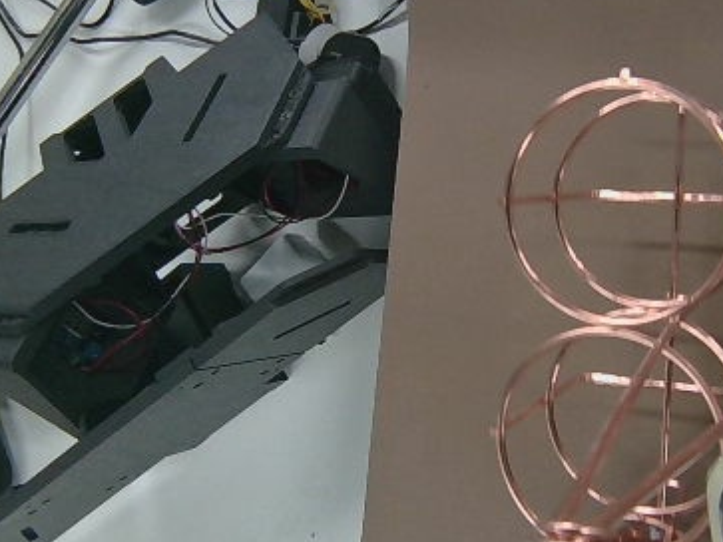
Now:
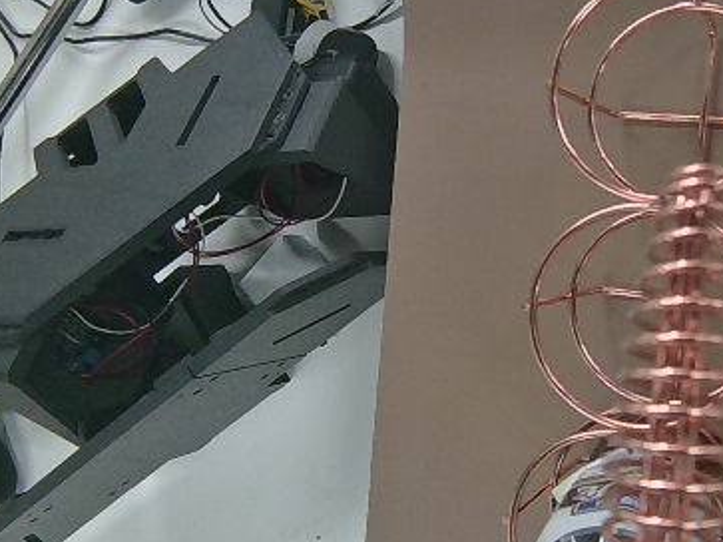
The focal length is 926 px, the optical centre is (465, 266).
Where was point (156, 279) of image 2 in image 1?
[158, 276]
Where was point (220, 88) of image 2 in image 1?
[226, 87]
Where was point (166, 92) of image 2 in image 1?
[172, 90]
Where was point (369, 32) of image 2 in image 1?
[372, 36]
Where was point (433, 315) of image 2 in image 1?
[432, 313]
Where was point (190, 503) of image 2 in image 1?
[186, 500]
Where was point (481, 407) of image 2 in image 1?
[478, 404]
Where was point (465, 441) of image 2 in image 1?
[461, 437]
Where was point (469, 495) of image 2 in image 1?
[465, 490]
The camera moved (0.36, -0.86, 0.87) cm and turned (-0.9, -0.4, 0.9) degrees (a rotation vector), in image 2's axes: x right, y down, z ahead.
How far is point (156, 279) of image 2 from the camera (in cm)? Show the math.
Same point in image 1: (158, 276)
Lens distortion: small
Corrected for the turn = (158, 276) rotated by (0.9, 0.4, -0.9) degrees = (165, 266)
Shift in y = 266 - 279 = -13 px
Pixels from centre = 266 - 266 = 0 px
Depth = (focal length · move down - pixels from centre · move ahead) / shift = (926 · (-0.86) - 0 · 0.87) / (-13) = (-796.36 - 0) / (-13) = -796.36 / (-13) = 61.3 cm
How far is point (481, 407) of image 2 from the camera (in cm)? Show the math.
Same point in image 1: (478, 404)
Lens distortion: small
Corrected for the turn = (478, 404) rotated by (0.9, 0.4, -0.9) degrees = (486, 389)
Shift in y = 389 - 407 = -18 px
Pixels from centre = 389 - 266 = 123 px
Depth = (focal length · move down - pixels from centre · move ahead) / shift = (926 · (-0.86) - 123 · 0.87) / (-18) = (-796.36 - 107.01) / (-18) = -903.37 / (-18) = 50.2 cm
